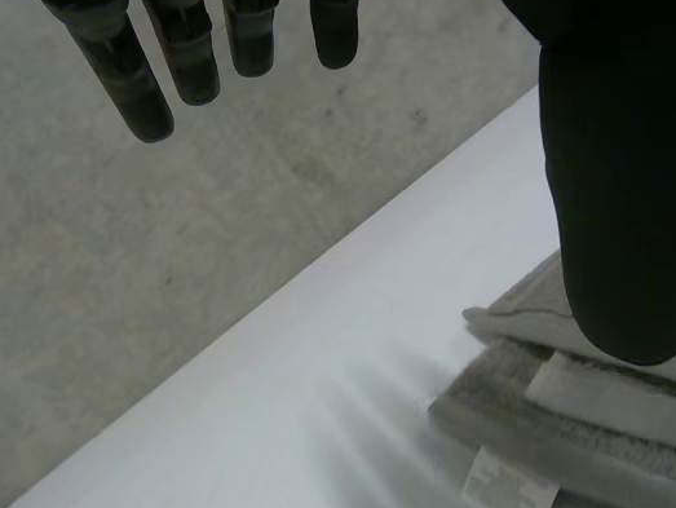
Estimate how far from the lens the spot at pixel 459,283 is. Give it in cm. Estimated at 41.8 cm.
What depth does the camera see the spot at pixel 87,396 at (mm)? Maybe 650 mm.
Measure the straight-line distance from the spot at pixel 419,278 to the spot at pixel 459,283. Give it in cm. I get 6.0 cm.
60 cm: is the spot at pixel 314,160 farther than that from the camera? Yes.
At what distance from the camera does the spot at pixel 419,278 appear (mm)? The camera is 473 mm from the spot at pixel 419,278.
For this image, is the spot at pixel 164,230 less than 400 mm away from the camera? No.
